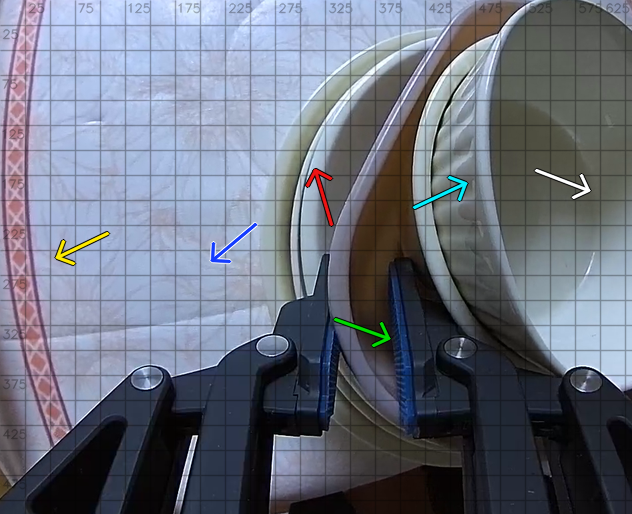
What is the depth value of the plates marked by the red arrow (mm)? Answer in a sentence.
The distance between the lens and the plates marked by the red arrow is 135 mm.
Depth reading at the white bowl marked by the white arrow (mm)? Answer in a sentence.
The camera is separated from the white bowl marked by the white arrow by 135 mm.
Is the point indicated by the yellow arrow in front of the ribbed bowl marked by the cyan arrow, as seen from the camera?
No
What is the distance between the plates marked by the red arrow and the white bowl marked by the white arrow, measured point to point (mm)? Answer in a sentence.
distance from the plates marked by the red arrow to the white bowl marked by the white arrow is roughly 107 mm
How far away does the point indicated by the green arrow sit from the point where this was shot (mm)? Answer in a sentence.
The distance from the camera to the point indicated by the green arrow comes out to 105 mm.
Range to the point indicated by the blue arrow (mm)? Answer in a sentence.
The point indicated by the blue arrow has a depth from the camera of 174 mm.
